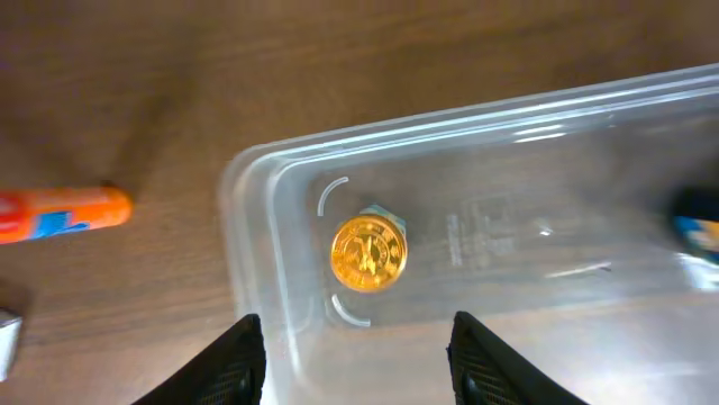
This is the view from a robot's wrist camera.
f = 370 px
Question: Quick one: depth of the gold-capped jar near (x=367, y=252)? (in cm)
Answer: approx. 18.8 cm

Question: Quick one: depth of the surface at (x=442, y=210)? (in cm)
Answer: approx. 24.0 cm

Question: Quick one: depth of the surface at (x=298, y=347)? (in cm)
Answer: approx. 25.5 cm

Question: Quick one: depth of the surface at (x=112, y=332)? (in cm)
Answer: approx. 26.8 cm

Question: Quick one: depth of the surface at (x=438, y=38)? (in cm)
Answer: approx. 23.6 cm

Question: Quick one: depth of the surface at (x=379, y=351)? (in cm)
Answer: approx. 25.0 cm

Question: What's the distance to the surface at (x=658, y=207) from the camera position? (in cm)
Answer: approx. 22.7 cm

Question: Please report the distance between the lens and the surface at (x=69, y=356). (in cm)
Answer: approx. 27.3 cm

